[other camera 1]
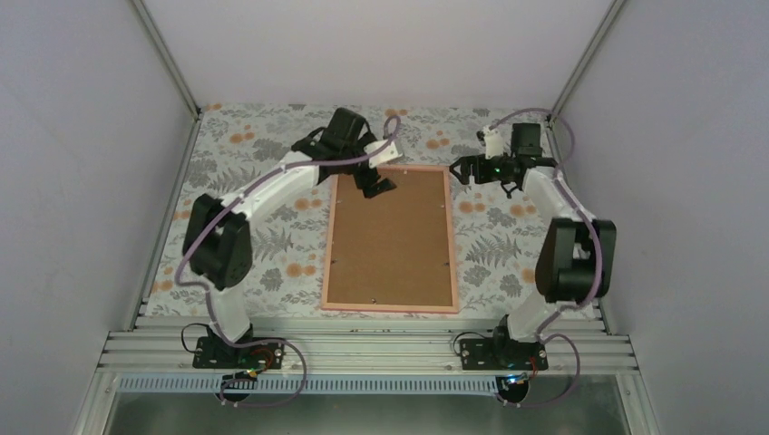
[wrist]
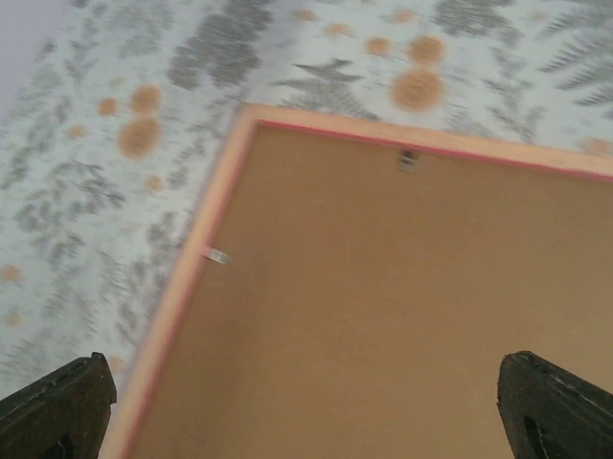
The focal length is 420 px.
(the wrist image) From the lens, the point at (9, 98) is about 40.2 cm away.
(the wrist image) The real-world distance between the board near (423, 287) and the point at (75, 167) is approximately 31.0 cm.
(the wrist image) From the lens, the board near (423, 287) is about 26.1 cm away.
